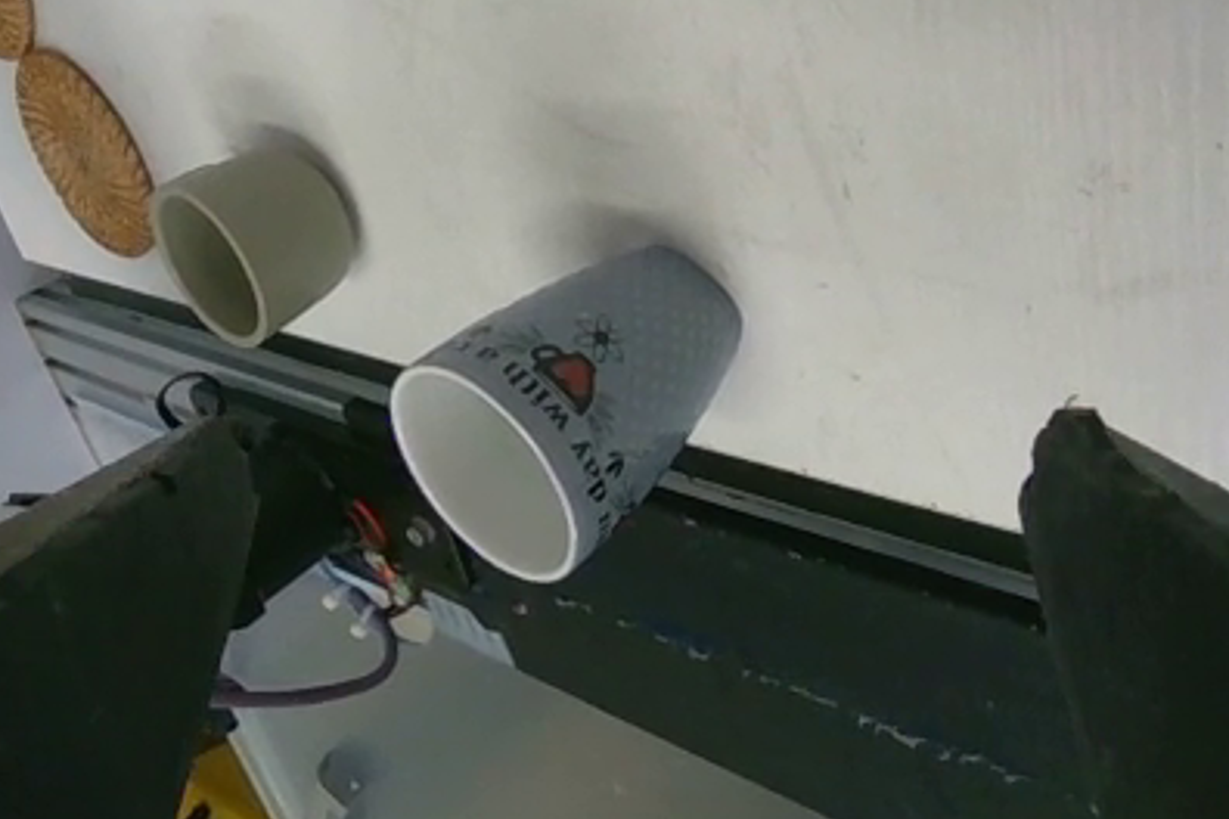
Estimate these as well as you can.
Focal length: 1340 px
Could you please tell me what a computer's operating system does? It manages the computer's hardware and lets other programs run.
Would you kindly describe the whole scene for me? A grey-blue cup with printed lettering and a smaller, plain olive-grey cup stand near the edge of a white tabletop, with round brown woven pieces beside the smaller one. Two dark gripper fingers reach in from the left and right. Below the table edge there are metal rails, a dark panel and some cables.
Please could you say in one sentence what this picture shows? The picture shows two cups near the edge of a white table, seen from between the dark fingers of a gripper.
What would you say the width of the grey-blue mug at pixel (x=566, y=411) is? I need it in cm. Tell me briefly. 6.3 centimetres, roughly.
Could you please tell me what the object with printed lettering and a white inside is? A grey-blue cup
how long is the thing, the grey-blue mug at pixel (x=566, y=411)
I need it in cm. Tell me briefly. I'd say 10.3 centimetres.
